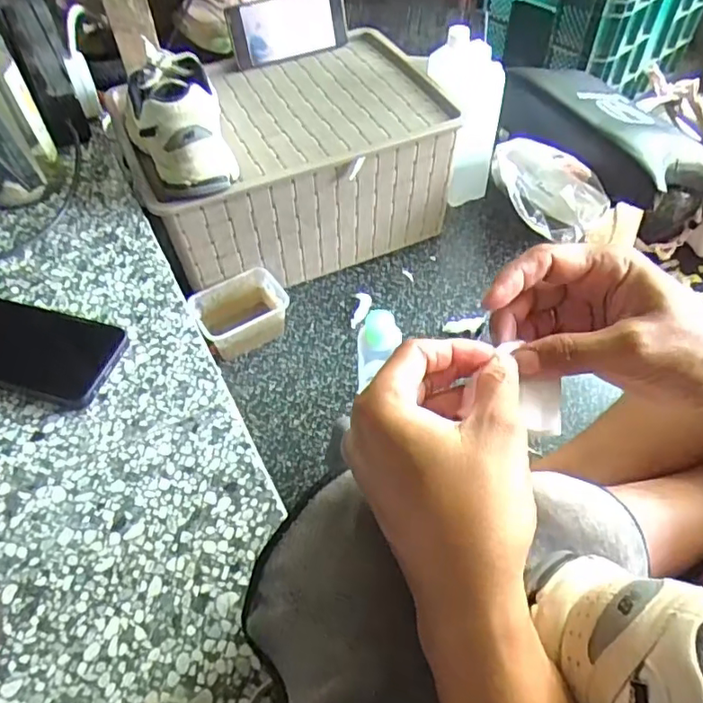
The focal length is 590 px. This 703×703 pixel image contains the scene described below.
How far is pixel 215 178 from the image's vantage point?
1.972 feet

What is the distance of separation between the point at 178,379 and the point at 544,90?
0.648 metres

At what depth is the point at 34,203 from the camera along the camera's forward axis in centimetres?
63.1

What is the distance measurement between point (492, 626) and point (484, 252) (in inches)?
26.03

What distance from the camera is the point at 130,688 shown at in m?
0.344

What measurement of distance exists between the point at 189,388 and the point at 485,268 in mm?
475

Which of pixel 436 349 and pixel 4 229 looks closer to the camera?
pixel 436 349

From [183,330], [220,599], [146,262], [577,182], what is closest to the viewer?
[220,599]

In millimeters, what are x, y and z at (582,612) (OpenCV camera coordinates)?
(95, 108, 245)

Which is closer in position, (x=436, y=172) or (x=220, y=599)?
(x=220, y=599)

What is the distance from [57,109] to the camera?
654mm

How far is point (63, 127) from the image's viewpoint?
26.11 inches

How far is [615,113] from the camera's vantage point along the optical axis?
2.662 ft

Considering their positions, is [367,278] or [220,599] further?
[367,278]

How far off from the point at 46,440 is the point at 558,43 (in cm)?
127.9

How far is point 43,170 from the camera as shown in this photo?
0.626 m

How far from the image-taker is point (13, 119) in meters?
0.581

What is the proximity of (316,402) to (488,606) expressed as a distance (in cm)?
46.2

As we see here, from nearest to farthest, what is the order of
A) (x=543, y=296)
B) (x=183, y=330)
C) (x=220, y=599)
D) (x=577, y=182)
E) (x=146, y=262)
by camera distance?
(x=543, y=296) < (x=220, y=599) < (x=183, y=330) < (x=146, y=262) < (x=577, y=182)

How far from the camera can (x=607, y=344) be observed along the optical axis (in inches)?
11.78

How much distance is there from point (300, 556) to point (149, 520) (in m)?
0.159

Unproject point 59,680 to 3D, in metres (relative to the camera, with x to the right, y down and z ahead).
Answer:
(-0.171, 0.193, 0.348)

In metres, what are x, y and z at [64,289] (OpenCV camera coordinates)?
(-0.265, -0.057, 0.548)
